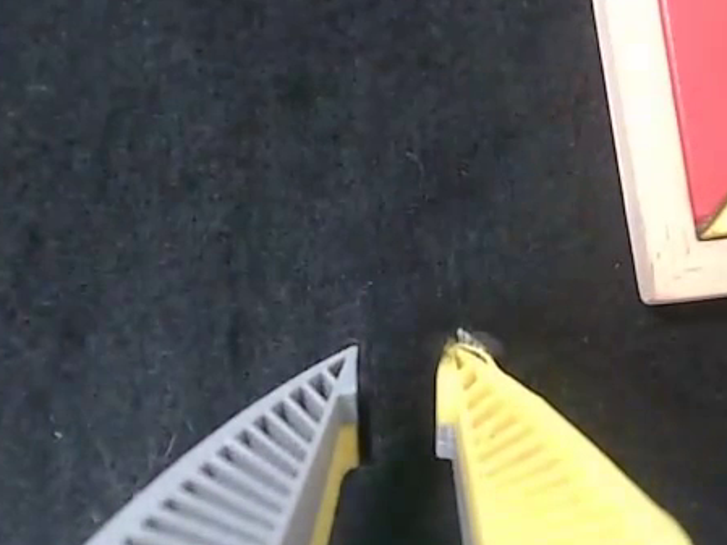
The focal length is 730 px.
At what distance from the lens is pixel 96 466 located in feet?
0.463

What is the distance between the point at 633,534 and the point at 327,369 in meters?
0.052

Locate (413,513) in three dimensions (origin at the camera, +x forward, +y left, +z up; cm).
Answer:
(13.5, -0.9, -4.4)

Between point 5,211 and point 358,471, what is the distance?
0.084 m

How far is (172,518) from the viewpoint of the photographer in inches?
3.53

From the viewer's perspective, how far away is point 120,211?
0.145m

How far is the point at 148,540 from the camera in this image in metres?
0.086

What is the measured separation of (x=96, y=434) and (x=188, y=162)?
5.4 cm

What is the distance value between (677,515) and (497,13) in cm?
9.9

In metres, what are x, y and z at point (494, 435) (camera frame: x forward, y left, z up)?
(0.104, -0.019, -0.023)

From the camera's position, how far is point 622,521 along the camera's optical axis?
8.6 cm

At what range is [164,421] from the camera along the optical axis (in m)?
0.141

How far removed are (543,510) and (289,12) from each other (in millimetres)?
104

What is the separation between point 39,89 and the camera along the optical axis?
148mm

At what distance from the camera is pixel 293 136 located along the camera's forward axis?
5.62 inches

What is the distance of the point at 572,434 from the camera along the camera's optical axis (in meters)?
0.102

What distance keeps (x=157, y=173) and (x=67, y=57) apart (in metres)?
0.030

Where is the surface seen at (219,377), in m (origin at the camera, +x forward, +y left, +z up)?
(0.140, 0.027, -0.020)
